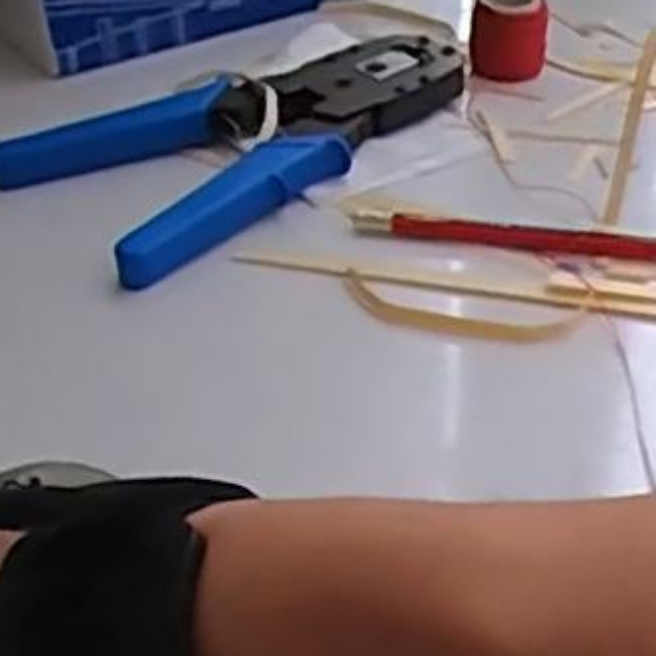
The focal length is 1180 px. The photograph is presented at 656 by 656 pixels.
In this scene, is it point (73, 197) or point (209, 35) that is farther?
point (209, 35)

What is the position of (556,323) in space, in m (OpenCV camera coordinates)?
(0.076, -0.001, 0.389)

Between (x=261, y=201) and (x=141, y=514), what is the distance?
0.909 feet

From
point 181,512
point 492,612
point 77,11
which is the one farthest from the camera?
point 77,11

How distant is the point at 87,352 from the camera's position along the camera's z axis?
0.41 meters

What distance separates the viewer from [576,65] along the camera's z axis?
570mm

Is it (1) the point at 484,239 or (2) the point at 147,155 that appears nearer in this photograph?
(1) the point at 484,239

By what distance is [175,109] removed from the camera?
497 mm

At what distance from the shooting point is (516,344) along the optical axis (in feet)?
1.27

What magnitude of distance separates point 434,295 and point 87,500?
0.775ft

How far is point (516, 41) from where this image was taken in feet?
1.77

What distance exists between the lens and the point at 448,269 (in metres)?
0.42

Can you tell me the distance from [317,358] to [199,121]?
143 millimetres

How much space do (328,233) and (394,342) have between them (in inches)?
2.58

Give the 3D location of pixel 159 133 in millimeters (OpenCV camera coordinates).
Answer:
(-68, -79, 495)

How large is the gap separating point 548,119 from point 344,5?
15.3 centimetres

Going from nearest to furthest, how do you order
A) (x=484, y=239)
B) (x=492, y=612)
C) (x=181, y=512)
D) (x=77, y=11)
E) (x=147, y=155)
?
(x=492, y=612) → (x=181, y=512) → (x=484, y=239) → (x=147, y=155) → (x=77, y=11)

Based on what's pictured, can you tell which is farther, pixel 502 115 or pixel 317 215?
pixel 502 115

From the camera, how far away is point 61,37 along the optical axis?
21.70 inches

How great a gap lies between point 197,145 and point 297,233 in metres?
0.07

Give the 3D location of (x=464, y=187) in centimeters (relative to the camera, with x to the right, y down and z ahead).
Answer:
(5.4, -5.6, 47.2)

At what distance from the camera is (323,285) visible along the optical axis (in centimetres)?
41.4

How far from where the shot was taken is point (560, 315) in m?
0.39
